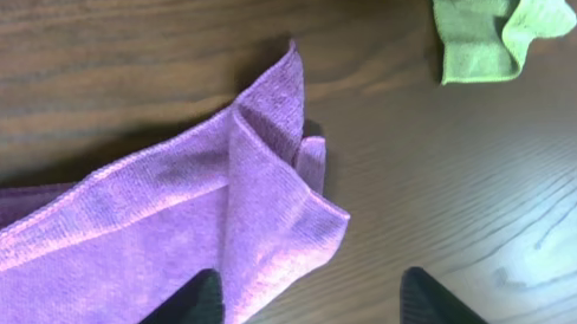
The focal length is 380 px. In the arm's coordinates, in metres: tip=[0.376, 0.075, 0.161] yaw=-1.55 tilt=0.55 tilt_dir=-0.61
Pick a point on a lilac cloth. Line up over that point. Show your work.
Lilac cloth: pixel (208, 201)
Going straight down, the gripper lands at: (226, 218)
Gap right in the image ~ -0.009 m
Gap up in the image ~ 0.008 m
Image right, in the arm's axes = (cos(yaw), sin(yaw)) = (cos(-1.55), sin(-1.55)) = (0.021, -1.000)
Image up, in the arm's axes = (-sin(yaw), cos(yaw)) = (1.000, 0.021)
Move = gap right * image right + gap up * image up = -0.009 * (0.021, -1.000) + 0.008 * (1.000, 0.021) = (0.008, 0.009) m
New position = tip + move = (0.376, 0.075) + (0.008, 0.009) = (0.384, 0.084) m
Distance to move = sqrt(0.008**2 + 0.009**2) = 0.012 m
Lined up already (within 0.02 m)? 0.012 < 0.02, so yes
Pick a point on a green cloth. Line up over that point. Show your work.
Green cloth: pixel (500, 6)
Going straight down, the gripper lands at: (226, 218)
Gap right in the image ~ 0.208 m
Gap up in the image ~ 0.155 m
Image right, in the arm's axes = (cos(yaw), sin(yaw)) = (cos(-1.55), sin(-1.55)) = (0.021, -1.000)
Image up, in the arm's axes = (-sin(yaw), cos(yaw)) = (1.000, 0.021)
Move = gap right * image right + gap up * image up = 0.208 * (0.021, -1.000) + 0.155 * (1.000, 0.021) = (0.159, -0.205) m
New position = tip + move = (0.376, 0.075) + (0.159, -0.205) = (0.535, -0.130) m
Distance to move = sqrt(0.159**2 + (-0.205)**2) = 0.259 m
Lined up already (within 0.02 m)? 0.259 >= 0.02, so no
